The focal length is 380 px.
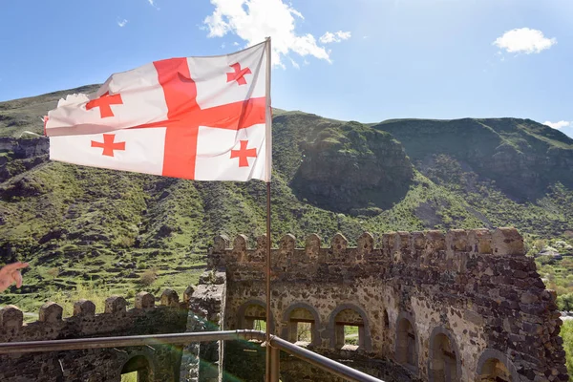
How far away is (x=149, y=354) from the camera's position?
39.9ft

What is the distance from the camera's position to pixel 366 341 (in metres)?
13.9

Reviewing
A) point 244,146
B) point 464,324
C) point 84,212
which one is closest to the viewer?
point 244,146

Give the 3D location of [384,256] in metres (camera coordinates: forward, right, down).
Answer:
(13.95, 3.63, 2.42)

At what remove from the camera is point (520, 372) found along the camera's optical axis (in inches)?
285

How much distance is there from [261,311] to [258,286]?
50.1 inches

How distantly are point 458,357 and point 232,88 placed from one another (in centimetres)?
833

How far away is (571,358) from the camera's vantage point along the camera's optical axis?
1727cm

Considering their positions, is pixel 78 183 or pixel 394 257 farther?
pixel 78 183

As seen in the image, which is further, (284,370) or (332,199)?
(332,199)

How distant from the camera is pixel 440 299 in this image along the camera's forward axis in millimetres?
10031

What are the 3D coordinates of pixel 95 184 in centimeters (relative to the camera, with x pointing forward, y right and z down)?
(4541, -2297, -75)

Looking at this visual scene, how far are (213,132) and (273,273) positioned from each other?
1029cm

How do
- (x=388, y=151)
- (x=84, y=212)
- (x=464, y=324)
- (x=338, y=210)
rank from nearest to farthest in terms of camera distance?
(x=464, y=324) → (x=84, y=212) → (x=338, y=210) → (x=388, y=151)

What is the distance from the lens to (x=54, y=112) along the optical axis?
4.96 metres

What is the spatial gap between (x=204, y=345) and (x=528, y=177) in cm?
8126

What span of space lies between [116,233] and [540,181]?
75.1m

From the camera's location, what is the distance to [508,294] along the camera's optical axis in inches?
304

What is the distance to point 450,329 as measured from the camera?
9602mm

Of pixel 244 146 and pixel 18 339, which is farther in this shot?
pixel 18 339

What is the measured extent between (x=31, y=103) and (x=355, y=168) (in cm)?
6338

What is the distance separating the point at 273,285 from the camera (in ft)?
48.4

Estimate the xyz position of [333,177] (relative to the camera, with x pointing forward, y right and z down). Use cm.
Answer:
(6025, 756, -222)
